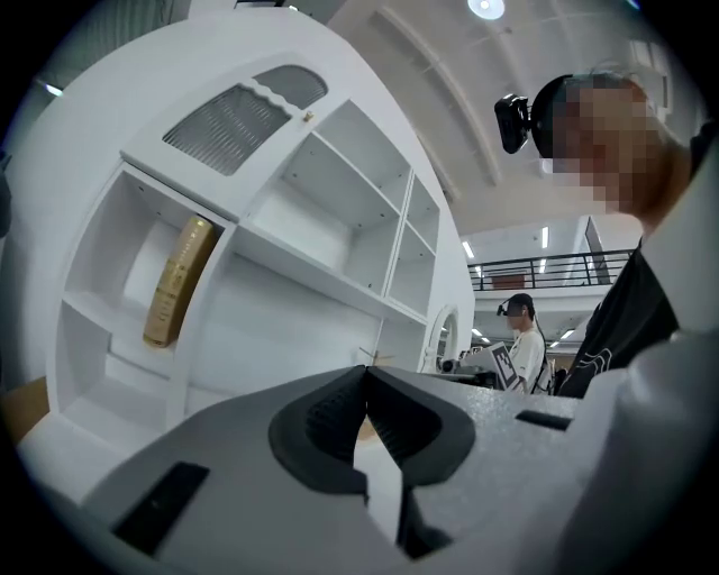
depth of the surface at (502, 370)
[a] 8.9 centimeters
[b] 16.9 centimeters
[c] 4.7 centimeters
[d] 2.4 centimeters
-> [b] 16.9 centimeters
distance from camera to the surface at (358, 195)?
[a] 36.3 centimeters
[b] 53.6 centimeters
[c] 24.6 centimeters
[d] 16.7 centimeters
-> [b] 53.6 centimeters
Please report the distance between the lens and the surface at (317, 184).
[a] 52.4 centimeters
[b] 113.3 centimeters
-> [a] 52.4 centimeters
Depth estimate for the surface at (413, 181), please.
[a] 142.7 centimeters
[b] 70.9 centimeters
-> [b] 70.9 centimeters
